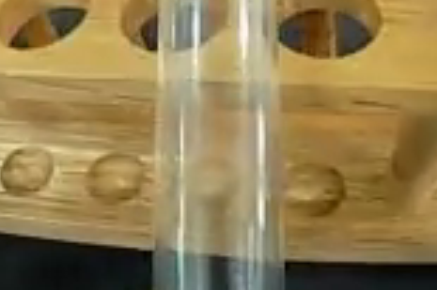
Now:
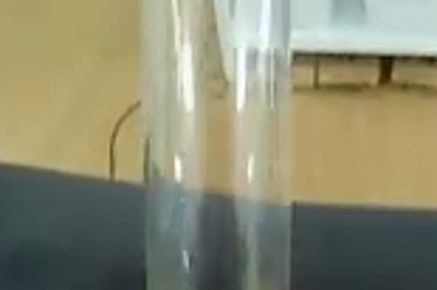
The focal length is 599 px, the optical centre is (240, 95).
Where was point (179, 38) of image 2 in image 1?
moved
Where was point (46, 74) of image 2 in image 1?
out of view
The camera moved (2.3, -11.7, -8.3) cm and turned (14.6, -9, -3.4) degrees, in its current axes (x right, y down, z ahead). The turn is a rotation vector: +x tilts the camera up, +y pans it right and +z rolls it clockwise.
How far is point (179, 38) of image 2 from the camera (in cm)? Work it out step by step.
Same point in image 1: it moved, so can't triangulate
Estimated depth ≈ 9.9 cm
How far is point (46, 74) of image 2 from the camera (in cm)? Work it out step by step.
Same point in image 1: out of view, so can't triangulate
Estimated depth ≈ 203.0 cm
